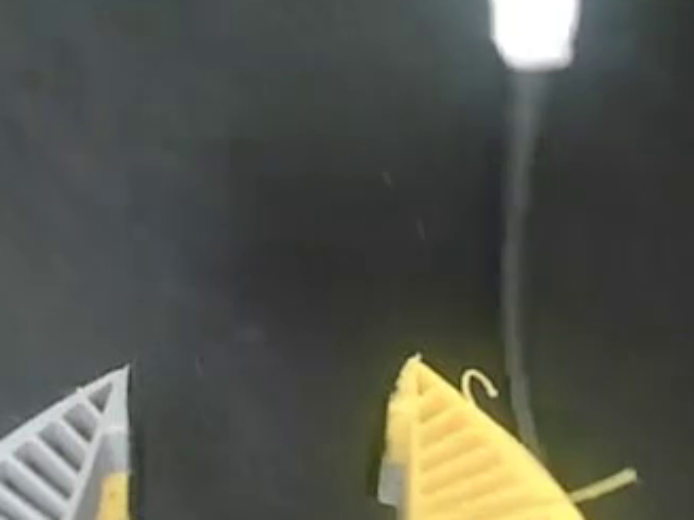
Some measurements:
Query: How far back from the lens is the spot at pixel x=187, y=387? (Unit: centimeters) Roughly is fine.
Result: It's about 14 centimeters away.
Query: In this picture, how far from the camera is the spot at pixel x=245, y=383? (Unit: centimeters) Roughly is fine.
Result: Somewhere near 14 centimeters.
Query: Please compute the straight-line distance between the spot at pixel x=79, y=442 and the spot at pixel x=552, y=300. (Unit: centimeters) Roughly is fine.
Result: Looks like 7 centimeters.
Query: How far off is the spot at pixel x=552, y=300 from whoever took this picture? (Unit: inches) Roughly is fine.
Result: Its depth is about 6 inches.
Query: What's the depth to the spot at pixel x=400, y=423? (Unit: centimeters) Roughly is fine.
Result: About 11 centimeters from the camera.
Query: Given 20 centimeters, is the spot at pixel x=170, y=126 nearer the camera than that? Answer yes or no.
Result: Yes
